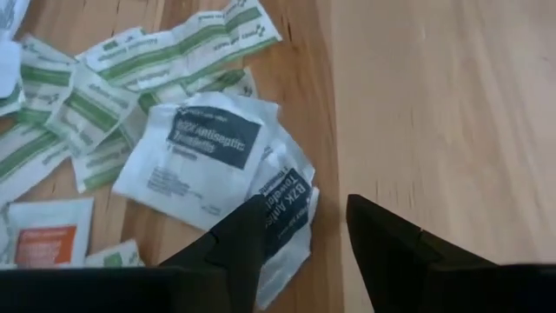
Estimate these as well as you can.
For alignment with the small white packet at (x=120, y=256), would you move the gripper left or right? left
